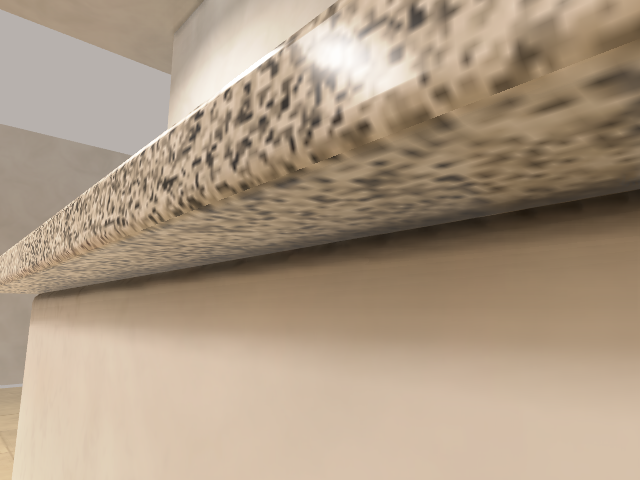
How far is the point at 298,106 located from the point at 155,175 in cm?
10.8

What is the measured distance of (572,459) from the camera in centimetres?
13.4

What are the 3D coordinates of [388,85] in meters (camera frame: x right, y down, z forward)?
(0.016, -0.036, 0.101)

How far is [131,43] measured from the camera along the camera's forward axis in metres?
3.61

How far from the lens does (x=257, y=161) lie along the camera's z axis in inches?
5.57

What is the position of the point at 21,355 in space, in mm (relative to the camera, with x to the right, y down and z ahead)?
(-3546, 1372, 5102)

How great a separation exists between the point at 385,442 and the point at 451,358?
5.1 centimetres

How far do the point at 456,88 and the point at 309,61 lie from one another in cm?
5.2

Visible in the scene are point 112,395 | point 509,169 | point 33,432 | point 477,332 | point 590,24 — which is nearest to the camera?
point 590,24

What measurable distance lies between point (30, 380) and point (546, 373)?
883 millimetres

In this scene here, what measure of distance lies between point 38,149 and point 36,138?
143mm

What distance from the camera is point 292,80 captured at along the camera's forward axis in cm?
13.1

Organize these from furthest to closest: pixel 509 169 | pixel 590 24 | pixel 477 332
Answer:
pixel 477 332, pixel 509 169, pixel 590 24

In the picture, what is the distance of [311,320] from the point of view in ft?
0.76

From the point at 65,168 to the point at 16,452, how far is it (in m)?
5.79

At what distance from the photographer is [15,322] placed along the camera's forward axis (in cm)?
510.3

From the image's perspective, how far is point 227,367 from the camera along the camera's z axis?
0.29 m

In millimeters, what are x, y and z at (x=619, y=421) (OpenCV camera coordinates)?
(88, 53, 126)

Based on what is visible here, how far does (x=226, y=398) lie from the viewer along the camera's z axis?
0.28 metres

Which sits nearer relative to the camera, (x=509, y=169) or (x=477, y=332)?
(x=509, y=169)

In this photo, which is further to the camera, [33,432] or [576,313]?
[33,432]

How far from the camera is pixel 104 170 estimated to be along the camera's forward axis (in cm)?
599.9
